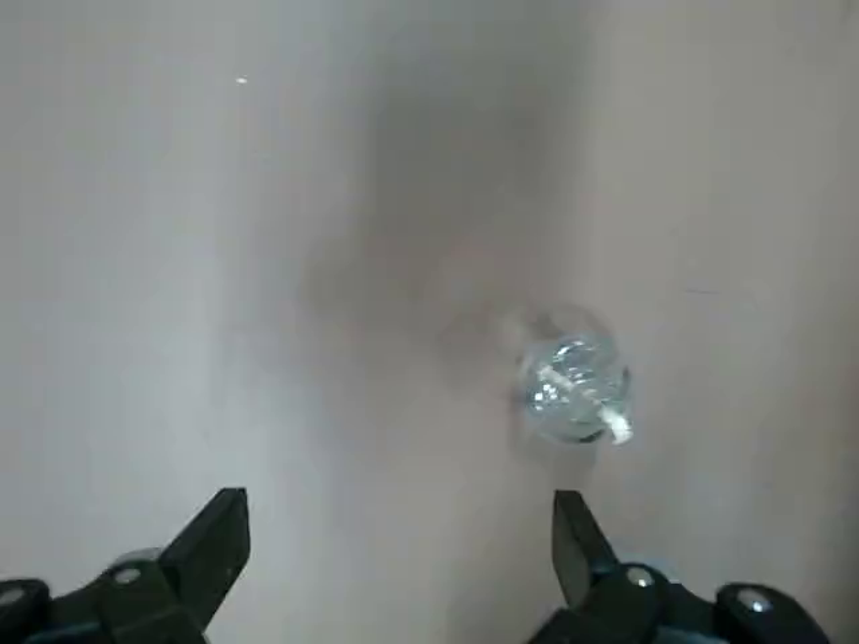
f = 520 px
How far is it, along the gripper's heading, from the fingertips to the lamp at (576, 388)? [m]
0.223 m
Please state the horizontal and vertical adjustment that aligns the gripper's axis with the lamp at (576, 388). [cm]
Right by 10.9 cm / down by 2.0 cm
